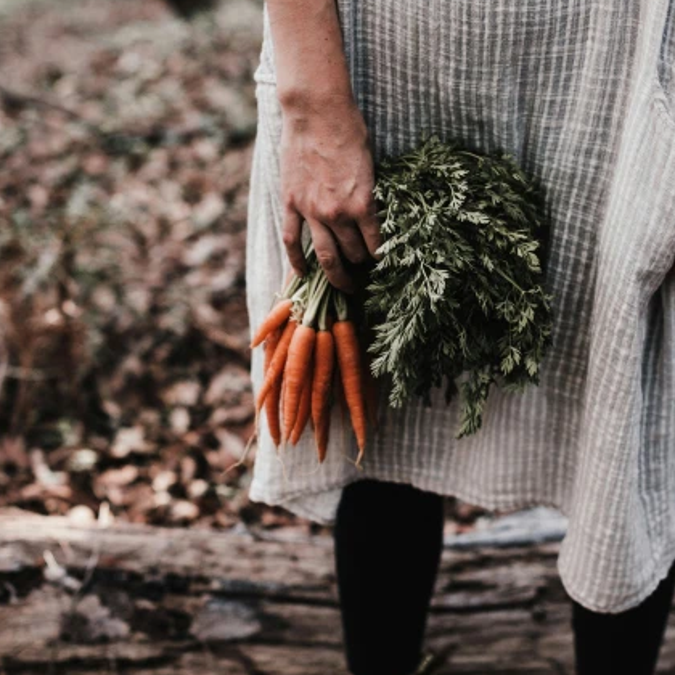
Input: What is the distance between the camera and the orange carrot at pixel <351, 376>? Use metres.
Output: 1.21 m
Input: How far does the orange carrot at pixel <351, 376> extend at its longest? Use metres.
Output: 0.12 m
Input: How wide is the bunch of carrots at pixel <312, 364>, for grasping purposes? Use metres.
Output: 0.09 m
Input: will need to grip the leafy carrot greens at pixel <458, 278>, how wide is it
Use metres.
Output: 0.14 m
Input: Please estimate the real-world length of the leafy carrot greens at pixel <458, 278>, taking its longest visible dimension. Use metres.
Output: 0.24 m
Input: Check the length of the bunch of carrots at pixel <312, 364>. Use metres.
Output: 0.18 m
